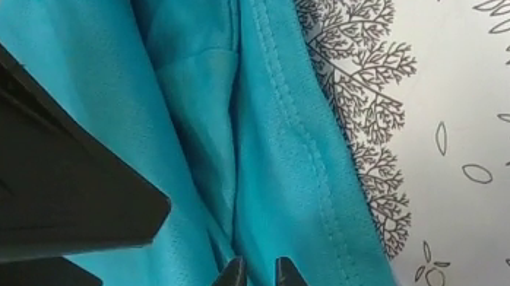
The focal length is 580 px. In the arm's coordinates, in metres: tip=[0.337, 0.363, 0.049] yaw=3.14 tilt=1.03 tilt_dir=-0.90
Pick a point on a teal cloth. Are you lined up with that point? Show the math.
Teal cloth: at (155, 26)
Spot straight below the gripper: (323, 255)
Offset right in the picture ≈ -0.074 m
Offset up in the picture ≈ 0.072 m
Picture right, in the arm's axes = (cos(yaw), sin(yaw)) = (cos(3.14), sin(3.14)) = (-1.000, 0.002)
Picture up, in the arm's axes = (-sin(yaw), cos(yaw)) = (-0.002, -1.000)
Move = offset right × picture right + offset up × picture up = -0.074 × (-1.000, 0.002) + 0.072 × (-0.002, -1.000) = (0.074, -0.072) m
Goal = tip + move = (0.337, 0.363) + (0.074, -0.072) = (0.411, 0.291) m
Length of the move = √(0.074² + (-0.072)²) = 0.103 m
Lined up (within 0.02 m)? 0.103 ≥ 0.02, so no
